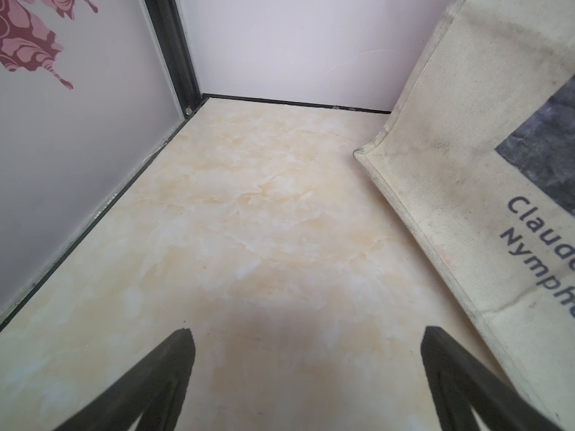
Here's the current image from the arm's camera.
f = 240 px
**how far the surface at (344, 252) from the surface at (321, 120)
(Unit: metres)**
Looks like 0.224 metres.

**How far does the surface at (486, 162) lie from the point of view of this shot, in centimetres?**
It's 17.0 centimetres away.

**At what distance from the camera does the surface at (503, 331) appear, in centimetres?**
It's roughly 15.7 centimetres from the lens.

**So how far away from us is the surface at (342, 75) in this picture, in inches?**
Its depth is about 15.3 inches.

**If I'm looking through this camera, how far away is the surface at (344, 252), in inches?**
Maybe 8.6 inches.

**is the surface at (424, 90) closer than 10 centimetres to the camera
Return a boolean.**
False

